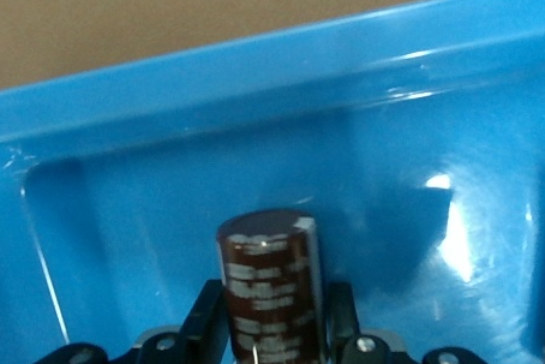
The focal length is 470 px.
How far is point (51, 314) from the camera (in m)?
0.165
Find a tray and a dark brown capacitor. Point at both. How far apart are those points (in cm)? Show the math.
Tray: at (436, 127), depth ≈ 14.3 cm
Dark brown capacitor: at (268, 248), depth ≈ 12.7 cm
Offset in the image plane ≈ 6.0 cm
Depth offset = 14.3 - 12.7 = 1.6 cm
Total distance = √(offset in the image plane² + depth offset²) = √(6.0² + 1.6²) = 6.2 cm
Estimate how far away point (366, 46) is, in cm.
11.1
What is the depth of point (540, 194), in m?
0.144
